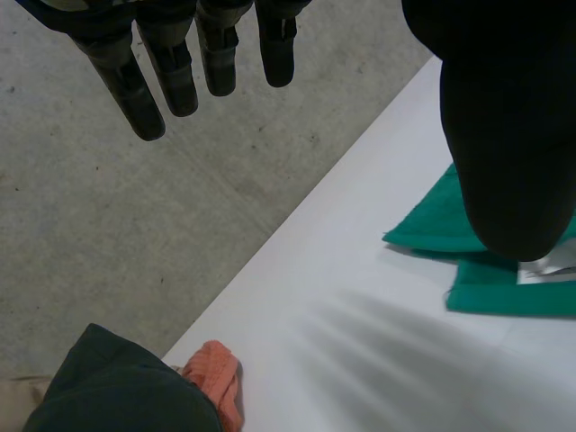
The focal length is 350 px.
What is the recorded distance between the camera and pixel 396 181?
47.4 centimetres

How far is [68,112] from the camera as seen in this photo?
1.940ft

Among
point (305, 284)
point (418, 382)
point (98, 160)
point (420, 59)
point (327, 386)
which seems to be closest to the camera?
point (418, 382)

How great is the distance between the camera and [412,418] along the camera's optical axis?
0.695 feet

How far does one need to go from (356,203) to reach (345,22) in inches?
19.51

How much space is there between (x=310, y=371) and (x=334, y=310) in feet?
0.216

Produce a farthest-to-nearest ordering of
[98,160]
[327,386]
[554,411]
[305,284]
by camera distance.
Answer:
[98,160] → [305,284] → [327,386] → [554,411]

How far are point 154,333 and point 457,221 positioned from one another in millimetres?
564

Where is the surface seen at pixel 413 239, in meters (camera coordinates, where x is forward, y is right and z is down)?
(0.333, 0.118, 0.020)

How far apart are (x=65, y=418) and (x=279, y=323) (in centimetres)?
23.4

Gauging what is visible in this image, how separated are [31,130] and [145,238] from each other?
0.820ft

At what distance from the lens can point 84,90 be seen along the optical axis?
599 mm

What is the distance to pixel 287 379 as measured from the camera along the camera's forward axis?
327 millimetres

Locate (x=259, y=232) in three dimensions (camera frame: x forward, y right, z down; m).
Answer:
(0.720, -0.059, 0.028)

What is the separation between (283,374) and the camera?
336mm

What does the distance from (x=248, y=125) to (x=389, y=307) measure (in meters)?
0.512

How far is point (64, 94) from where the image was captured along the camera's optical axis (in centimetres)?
58.8

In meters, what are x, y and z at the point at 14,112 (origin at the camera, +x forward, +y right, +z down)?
(0.564, -0.441, -0.172)

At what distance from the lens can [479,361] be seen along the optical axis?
21.0cm

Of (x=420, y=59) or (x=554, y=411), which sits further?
(x=420, y=59)

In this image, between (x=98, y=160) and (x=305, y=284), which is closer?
(x=305, y=284)

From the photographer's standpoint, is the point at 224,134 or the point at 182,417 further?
the point at 224,134

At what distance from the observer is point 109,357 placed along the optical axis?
13.08 inches
